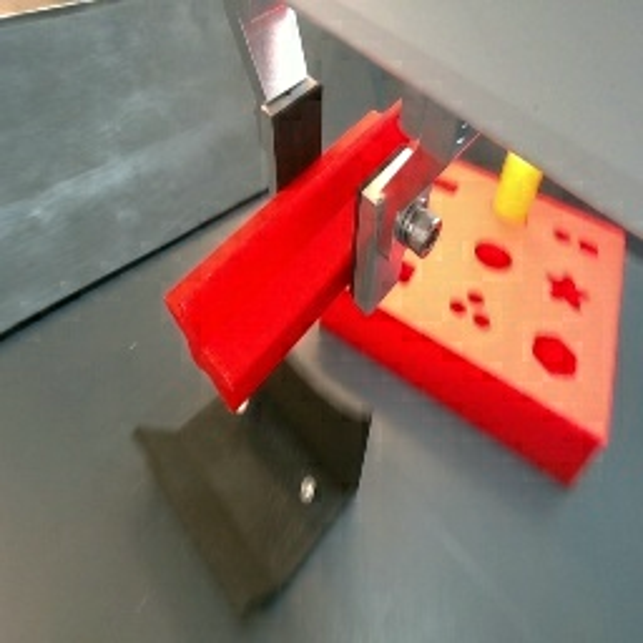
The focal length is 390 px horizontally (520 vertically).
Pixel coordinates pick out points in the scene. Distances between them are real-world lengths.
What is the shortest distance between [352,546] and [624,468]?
0.743 ft

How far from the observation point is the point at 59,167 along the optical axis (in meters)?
0.38

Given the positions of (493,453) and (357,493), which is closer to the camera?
(357,493)

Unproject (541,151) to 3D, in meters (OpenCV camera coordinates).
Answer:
(0.037, -0.021, 0.064)

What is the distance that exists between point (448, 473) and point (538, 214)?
9.80 inches

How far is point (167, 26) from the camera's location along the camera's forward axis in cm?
45.5

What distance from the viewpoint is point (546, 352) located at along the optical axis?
323mm

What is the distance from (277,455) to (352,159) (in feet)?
0.64

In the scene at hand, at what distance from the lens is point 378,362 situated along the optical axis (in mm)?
357

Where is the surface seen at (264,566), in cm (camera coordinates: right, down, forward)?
(-3.2, 11.8, 25.1)

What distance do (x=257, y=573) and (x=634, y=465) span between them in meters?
0.30

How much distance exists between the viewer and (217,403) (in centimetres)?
31.6

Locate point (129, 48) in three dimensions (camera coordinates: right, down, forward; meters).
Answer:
(-0.204, -0.226, 0.429)

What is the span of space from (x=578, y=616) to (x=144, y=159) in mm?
481

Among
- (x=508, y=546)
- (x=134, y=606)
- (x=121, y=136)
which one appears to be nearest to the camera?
(x=134, y=606)

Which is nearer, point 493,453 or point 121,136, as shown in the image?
point 493,453

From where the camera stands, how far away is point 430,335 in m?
0.31

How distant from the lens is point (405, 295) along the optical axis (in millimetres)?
333

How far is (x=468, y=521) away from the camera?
0.28 metres

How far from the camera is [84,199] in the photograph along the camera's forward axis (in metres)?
0.39

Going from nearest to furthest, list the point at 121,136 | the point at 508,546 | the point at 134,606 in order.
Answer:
the point at 134,606 < the point at 508,546 < the point at 121,136

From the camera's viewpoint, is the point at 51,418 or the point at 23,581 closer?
the point at 23,581

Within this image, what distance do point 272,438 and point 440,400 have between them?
14.4 centimetres
